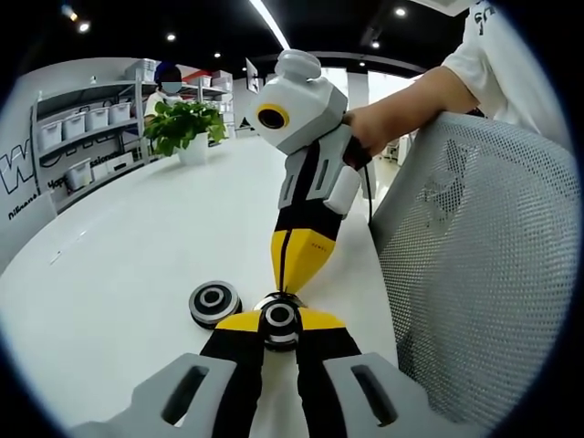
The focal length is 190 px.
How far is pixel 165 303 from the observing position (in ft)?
0.48

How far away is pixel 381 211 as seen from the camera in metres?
0.25

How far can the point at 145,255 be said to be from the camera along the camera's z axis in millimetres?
208

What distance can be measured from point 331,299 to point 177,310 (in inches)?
5.43

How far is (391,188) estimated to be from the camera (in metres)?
0.25

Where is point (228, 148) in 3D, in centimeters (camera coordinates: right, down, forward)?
(-35.1, -44.2, 106.8)

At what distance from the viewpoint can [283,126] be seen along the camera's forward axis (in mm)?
146

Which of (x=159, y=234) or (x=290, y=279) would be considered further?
(x=159, y=234)

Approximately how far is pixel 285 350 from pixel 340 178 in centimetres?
12.4

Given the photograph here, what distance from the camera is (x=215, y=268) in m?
0.19

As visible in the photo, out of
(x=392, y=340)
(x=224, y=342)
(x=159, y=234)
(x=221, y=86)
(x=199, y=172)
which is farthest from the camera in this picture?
(x=221, y=86)

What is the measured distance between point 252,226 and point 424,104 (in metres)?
0.28

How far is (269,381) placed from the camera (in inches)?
3.65

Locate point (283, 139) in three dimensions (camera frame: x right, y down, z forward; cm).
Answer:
(-0.3, -7.4, 16.2)

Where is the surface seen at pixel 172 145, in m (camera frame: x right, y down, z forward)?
(-0.461, -0.308, 0.640)

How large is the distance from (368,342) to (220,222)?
247mm

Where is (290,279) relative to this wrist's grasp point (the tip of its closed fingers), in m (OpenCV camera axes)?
(-0.001, -0.020, 0.010)

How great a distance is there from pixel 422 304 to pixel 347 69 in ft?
20.64

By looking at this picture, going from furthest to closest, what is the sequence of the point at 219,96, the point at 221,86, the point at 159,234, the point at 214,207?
the point at 219,96 → the point at 221,86 → the point at 214,207 → the point at 159,234

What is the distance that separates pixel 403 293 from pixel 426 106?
221mm

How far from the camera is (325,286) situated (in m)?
0.17

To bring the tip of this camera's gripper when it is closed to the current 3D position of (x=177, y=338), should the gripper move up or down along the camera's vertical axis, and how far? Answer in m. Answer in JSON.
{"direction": "down", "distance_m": 0.035}

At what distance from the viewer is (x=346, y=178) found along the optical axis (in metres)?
0.12

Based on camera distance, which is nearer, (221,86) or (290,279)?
(290,279)

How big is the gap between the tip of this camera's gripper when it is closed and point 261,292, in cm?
5.5

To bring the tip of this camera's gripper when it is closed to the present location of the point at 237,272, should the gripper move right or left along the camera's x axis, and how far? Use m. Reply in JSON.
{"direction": "left", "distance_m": 0.053}

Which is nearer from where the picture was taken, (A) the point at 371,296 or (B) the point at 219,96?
(A) the point at 371,296
